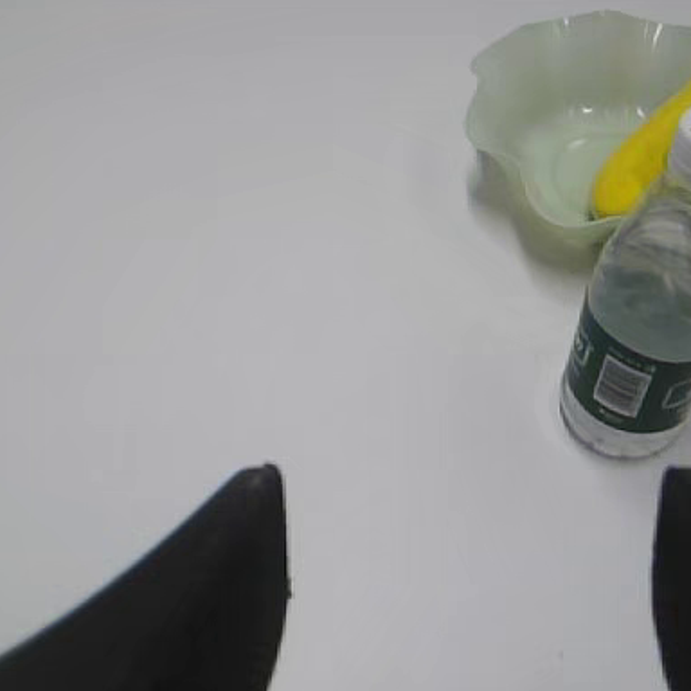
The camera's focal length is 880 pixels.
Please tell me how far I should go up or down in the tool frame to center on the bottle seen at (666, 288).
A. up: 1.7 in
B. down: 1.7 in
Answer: B
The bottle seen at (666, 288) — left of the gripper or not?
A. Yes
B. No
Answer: B
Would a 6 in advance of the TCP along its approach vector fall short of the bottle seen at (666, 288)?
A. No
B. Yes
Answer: B
